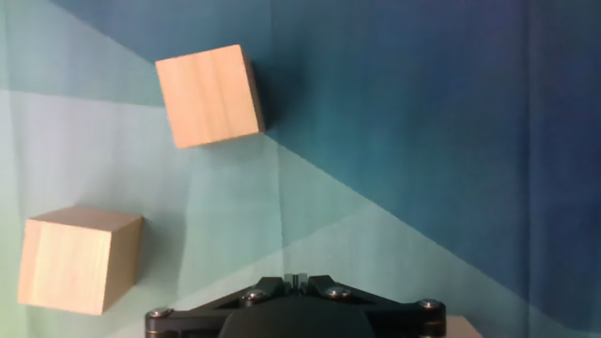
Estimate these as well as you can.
please estimate depth for pixel <40, 227>
Give it in meters. Roughly is fine.
Answer: 0.29 meters
what is distance of pixel <486, 272> to the camera
Give it in meters. Roughly is fine.
Answer: 0.36 meters
Distance of pixel <495, 142> from the lens, in meters? Roughly is fine.
Answer: 0.35 meters
What's the camera depth reading for pixel <192, 190>, in meters? Roughly is fine.
Answer: 0.35 meters
Camera distance of pixel <81, 84>, in meters? Roughly is fine.
Answer: 0.34 meters
